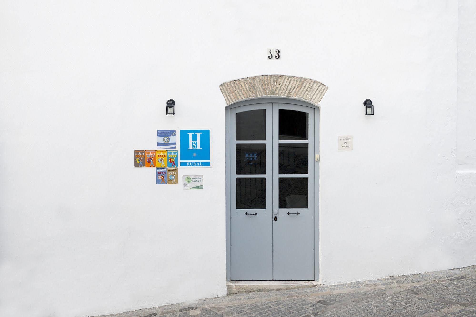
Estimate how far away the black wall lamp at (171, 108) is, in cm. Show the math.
Opposite edges: (171, 98), (169, 115)
Real size ≈ 20.1 cm
Size in pixels = √((171 − 169)² + (115 − 98)²) = 17 px
Focal length ≈ 390 px
Depth = focal length × real size ÷ size in pixels = 390 × 20.1 ÷ 17 = 461.1 cm
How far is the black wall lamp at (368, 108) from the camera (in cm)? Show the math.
Opposite edges: (367, 98), (370, 115)
Real size ≈ 21.0 cm
Size in pixels = √((370 − 367)² + (115 − 98)²) = 17 px
Depth = focal length × real size ÷ size in pixels = 390 × 21.0 ÷ 17 = 481.8 cm
